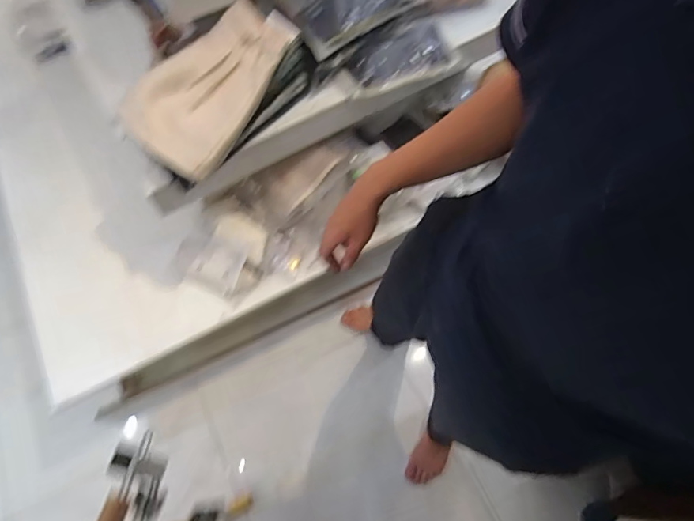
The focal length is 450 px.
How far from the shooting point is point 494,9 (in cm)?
122.9

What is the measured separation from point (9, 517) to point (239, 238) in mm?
966

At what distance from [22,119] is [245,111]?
3.773 feet

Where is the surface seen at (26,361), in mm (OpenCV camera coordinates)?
(-1002, 316, 1395)

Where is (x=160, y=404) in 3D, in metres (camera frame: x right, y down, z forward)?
(-0.540, 0.415, 1.298)

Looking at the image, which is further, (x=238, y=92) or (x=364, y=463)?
(x=364, y=463)

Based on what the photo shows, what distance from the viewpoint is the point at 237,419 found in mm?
1345

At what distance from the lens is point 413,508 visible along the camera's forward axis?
125.1 centimetres

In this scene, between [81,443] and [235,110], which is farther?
[81,443]

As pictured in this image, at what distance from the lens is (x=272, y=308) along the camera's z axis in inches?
54.83

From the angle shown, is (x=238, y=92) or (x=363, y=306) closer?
(x=238, y=92)

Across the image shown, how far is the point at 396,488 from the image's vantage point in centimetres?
127.5

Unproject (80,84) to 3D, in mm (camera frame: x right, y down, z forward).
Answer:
(-998, -656, 1661)

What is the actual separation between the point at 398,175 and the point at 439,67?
0.740 metres

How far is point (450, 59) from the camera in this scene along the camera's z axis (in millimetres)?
1178

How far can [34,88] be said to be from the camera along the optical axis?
63.79 inches

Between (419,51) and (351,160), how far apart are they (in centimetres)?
32.6

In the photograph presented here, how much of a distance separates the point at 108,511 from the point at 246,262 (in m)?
0.872

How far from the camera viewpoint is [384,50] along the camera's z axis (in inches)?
45.51

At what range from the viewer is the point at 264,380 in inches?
54.99

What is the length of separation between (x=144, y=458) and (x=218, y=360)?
98.9cm
